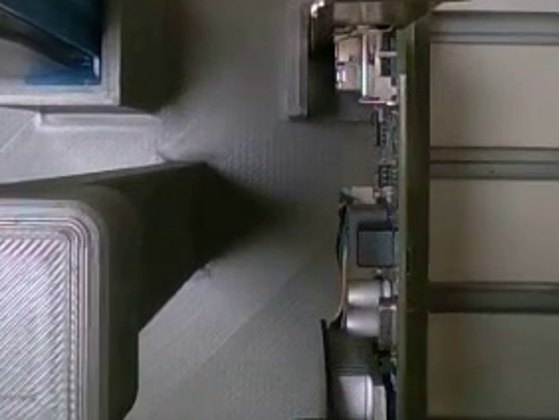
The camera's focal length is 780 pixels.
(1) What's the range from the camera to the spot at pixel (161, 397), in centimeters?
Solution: 22.9 centimeters
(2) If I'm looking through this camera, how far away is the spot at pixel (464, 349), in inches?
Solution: 9.1 inches
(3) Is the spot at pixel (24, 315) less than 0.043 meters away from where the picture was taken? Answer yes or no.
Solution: no
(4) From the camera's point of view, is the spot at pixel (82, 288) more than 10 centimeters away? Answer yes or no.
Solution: no
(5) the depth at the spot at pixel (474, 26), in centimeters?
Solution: 22.2 centimeters
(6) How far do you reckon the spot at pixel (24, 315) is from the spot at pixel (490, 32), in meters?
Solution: 0.176 meters
